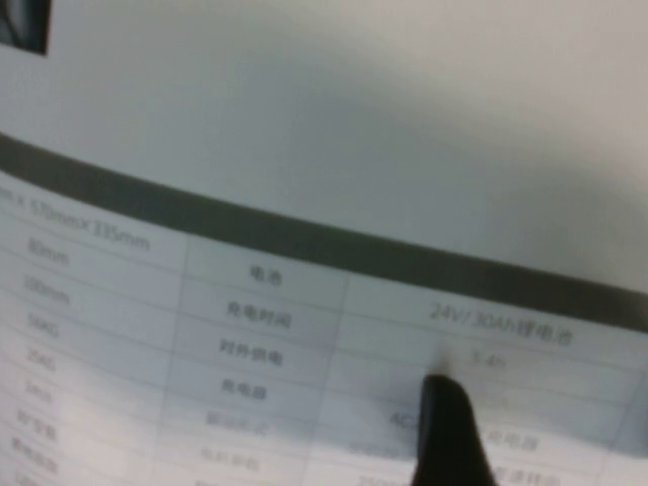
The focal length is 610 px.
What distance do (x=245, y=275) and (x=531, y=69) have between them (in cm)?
6.4

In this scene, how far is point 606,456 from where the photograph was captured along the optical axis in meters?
0.117

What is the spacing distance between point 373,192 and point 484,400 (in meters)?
0.045

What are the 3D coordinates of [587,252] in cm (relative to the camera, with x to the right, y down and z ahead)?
(4.8, -0.1, 11.1)

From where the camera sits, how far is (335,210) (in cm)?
11.5

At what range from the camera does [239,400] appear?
12.4 centimetres

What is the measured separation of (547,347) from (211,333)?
64 millimetres

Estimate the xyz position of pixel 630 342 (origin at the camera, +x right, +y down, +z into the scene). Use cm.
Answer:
(5.6, 1.6, 11.3)

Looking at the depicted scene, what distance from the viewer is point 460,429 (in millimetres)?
94

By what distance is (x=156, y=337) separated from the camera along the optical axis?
12.4 centimetres

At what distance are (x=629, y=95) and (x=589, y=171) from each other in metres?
0.014

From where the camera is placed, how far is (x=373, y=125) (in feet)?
0.367

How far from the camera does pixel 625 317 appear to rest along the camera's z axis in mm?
112

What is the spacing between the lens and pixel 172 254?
121 mm

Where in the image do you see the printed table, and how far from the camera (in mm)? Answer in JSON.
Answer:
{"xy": [304, 354], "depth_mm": 121}
